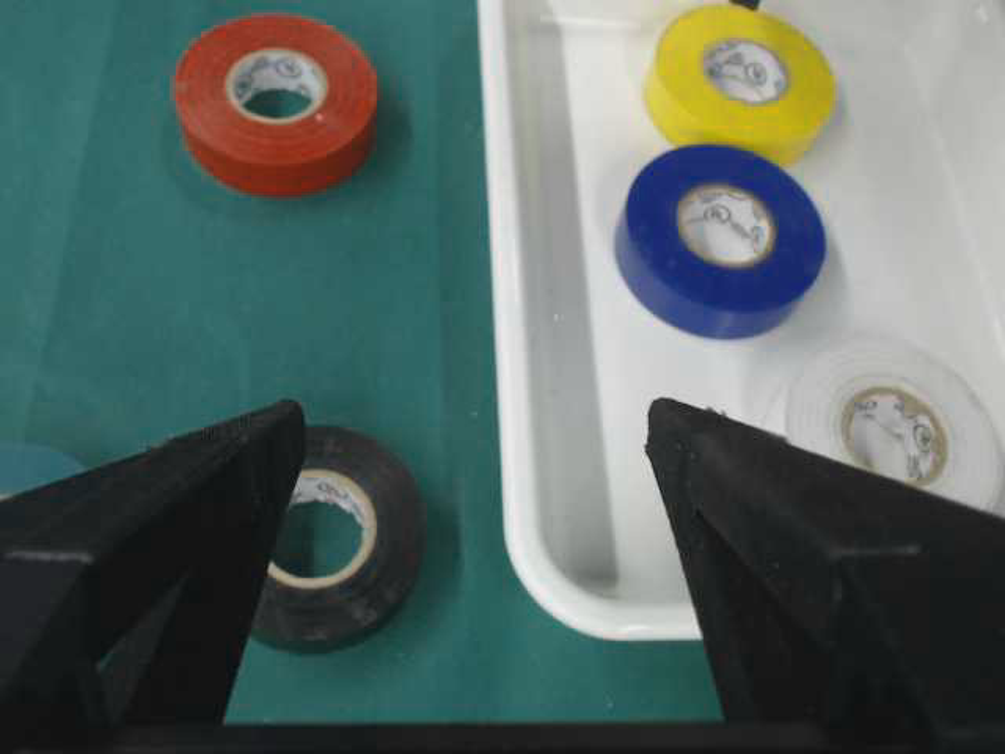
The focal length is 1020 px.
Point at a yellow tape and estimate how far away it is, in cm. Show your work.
Position in the image: (738, 79)
Opposite edges: (652, 66), (834, 98)
Span in the image = sqrt((834 - 652)^2 + (98 - 66)^2) = 185 px
Physical span: about 7.2 cm
Depth = focal length * physical span / span in the image = 1020 * 7.2 / 185 = 39.7 cm
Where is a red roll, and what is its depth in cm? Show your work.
Position in the image: (294, 156)
Opposite edges: (176, 105), (376, 105)
Span in the image = 376 - 176 = 200 px
Physical span: about 6.9 cm
Depth = focal length * physical span / span in the image = 1020 * 6.9 / 200 = 35.2 cm
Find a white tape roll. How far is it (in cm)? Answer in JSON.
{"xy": [877, 407], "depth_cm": 33.8}
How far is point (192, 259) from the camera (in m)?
0.35
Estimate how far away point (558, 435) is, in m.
0.33
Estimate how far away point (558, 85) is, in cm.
40.4
